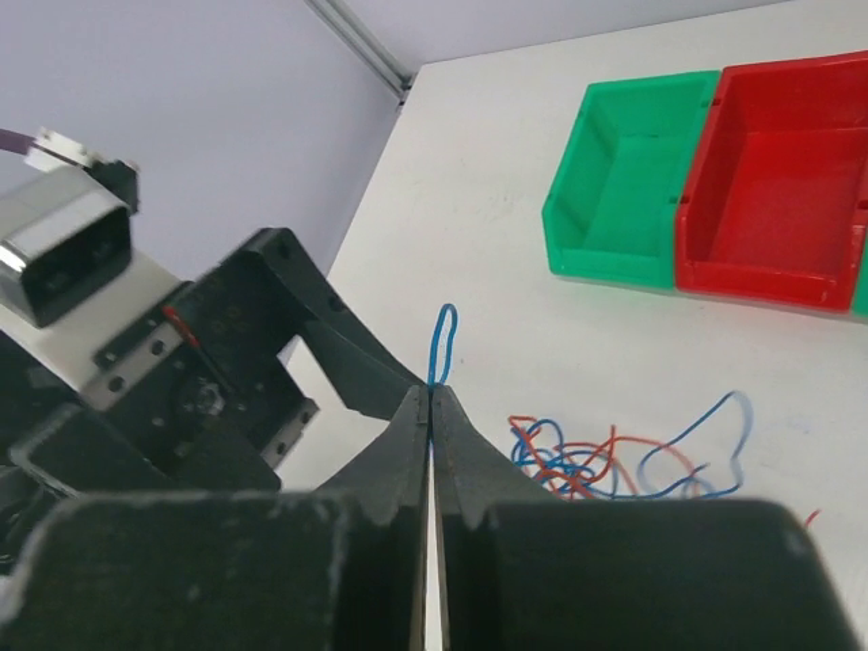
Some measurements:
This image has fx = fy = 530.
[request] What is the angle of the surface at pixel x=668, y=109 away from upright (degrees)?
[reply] 1
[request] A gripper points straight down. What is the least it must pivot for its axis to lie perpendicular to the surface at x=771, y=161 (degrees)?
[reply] 1
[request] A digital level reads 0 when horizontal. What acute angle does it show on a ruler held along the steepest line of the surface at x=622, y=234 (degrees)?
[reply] 2
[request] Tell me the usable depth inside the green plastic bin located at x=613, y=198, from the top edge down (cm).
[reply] 7.6
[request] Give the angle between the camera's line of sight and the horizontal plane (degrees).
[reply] 47
